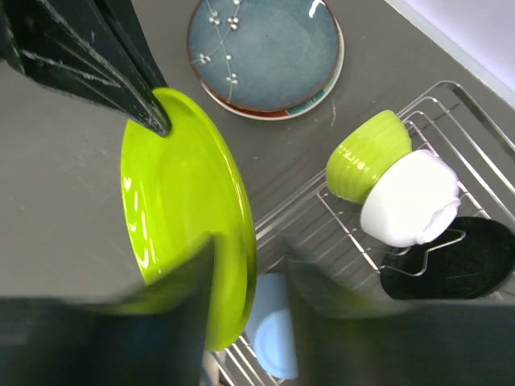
In terms of distance from the viewer, the green plate at column 183, row 189 is, compared with the lime-green bowl at column 380, row 142, closer.
Taking the light blue cup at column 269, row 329 as reference, the lime-green bowl at column 380, row 142 appears on the right side in the photo.
For horizontal centring in the image, the small white bowl at column 412, row 204 has to move to the left.
The vertical direction in the picture that takes the light blue cup to the lime-green bowl at column 380, row 142 is up.
To place the small white bowl at column 412, row 204 at the green plate at column 183, row 189, the robot would have to move it horizontally to the left in the image.
Sliding the green plate at column 183, row 189 over to the light blue cup would move it in the image in this vertical direction: down.
